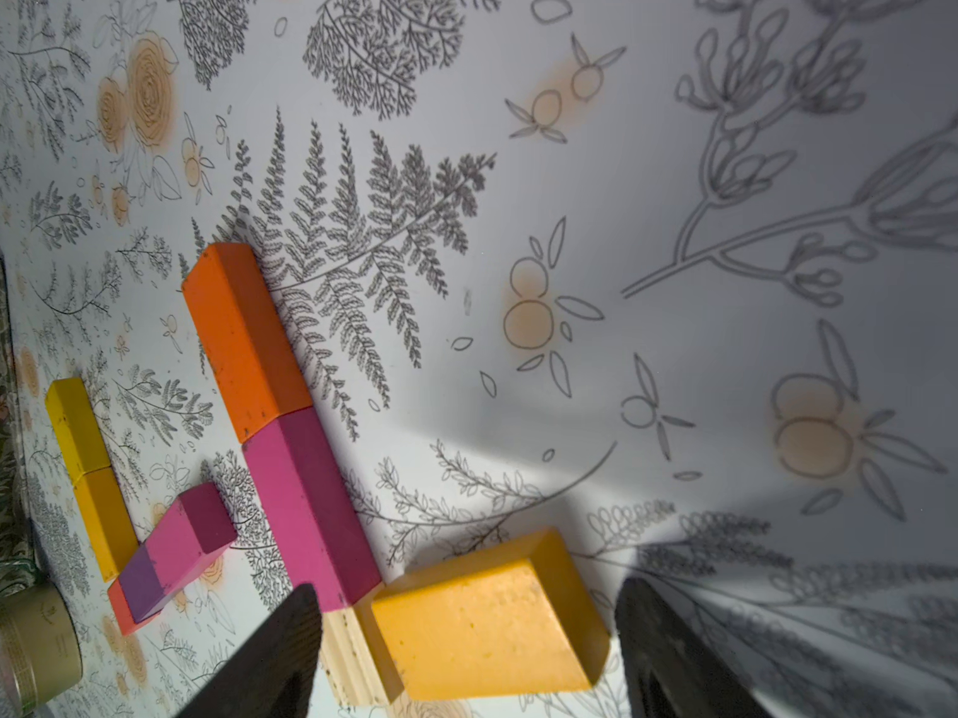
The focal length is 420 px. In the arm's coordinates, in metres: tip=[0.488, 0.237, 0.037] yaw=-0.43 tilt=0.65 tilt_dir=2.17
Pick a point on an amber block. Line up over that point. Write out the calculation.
Amber block: pixel (484, 625)
Where the gripper would land: (482, 590)
Offset right in the picture ≈ 0.001 m
Offset up in the picture ≈ -0.009 m
Picture right, in the arm's axes = (cos(yaw), sin(yaw)) = (cos(-0.43), sin(-0.43)) = (0.909, -0.417)
Picture up, in the arm's axes = (-sin(yaw), cos(yaw)) = (0.417, 0.909)
Move = offset right × picture right + offset up × picture up = 0.001 × (0.909, -0.417) + (-0.009) × (0.417, 0.909) = (-0.003, -0.009) m
New position = tip + move = (0.488, 0.237) + (-0.003, -0.009) = (0.485, 0.228) m
Length of the move = √((-0.003)² + (-0.009)²) = 0.009 m
Lined up to begin with (within 0.02 m)? 0.009 < 0.02, so yes
